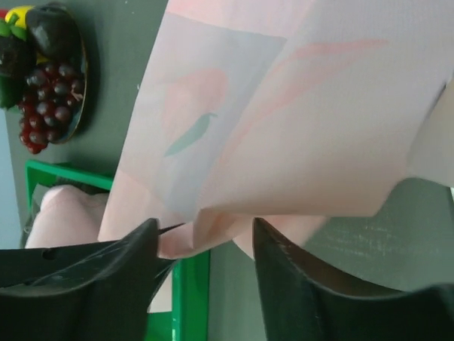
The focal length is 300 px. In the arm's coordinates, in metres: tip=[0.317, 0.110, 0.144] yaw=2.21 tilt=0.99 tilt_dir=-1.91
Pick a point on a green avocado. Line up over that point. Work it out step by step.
Green avocado: at (4, 90)
Where the gripper would land: (306, 195)
Offset right in the picture ~ -0.391 m
Offset up in the picture ~ 0.119 m
Picture right, in the arm's axes = (cos(yaw), sin(yaw)) = (cos(2.21), sin(2.21)) = (-0.597, 0.803)
Picture up, in the arm's axes = (-sin(yaw), cos(yaw)) = (-0.803, -0.597)
Move = offset right * picture right + offset up * picture up = -0.391 * (-0.597, 0.803) + 0.119 * (-0.803, -0.597) = (0.138, -0.385) m
New position = tip + move = (0.317, 0.110) + (0.138, -0.385) = (0.455, -0.275) m
Distance to move = sqrt(0.138**2 + (-0.385)**2) = 0.409 m
Lined up already (within 0.02 m)? 0.409 >= 0.02, so no
